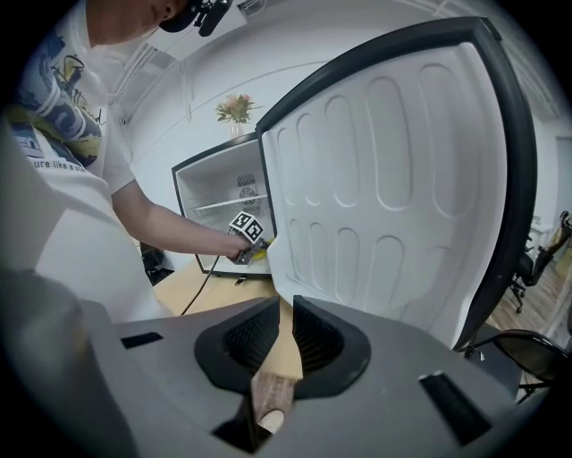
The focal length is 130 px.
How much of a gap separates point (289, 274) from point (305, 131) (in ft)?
1.025

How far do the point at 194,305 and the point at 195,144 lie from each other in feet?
4.836

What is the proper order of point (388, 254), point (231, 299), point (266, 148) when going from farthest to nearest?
point (231, 299), point (266, 148), point (388, 254)

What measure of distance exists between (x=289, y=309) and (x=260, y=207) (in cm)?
43.2

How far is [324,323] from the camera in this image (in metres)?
0.067

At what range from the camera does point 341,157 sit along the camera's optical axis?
155 mm

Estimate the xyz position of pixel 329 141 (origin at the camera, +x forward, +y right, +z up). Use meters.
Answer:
(0.161, 0.058, 0.119)

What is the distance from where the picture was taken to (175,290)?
46.6 centimetres

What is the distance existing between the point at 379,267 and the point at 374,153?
14.0cm

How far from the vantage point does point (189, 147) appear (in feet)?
3.674

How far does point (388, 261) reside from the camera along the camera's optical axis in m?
0.144

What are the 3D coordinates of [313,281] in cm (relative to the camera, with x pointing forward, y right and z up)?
(29.0, 6.0, -11.6)

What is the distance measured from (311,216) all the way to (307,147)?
11.5cm

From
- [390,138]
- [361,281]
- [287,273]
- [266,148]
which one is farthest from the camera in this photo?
[287,273]

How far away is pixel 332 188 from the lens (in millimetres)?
184

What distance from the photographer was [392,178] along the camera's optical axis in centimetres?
11.5

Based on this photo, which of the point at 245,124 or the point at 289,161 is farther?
the point at 245,124

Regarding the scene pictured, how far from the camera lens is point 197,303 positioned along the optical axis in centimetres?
39.6

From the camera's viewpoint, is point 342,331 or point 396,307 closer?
point 342,331

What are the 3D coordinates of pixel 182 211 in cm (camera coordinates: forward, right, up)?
(45.0, -40.3, 6.9)

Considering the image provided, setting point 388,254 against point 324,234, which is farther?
point 324,234

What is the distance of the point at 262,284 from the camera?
1.561 ft
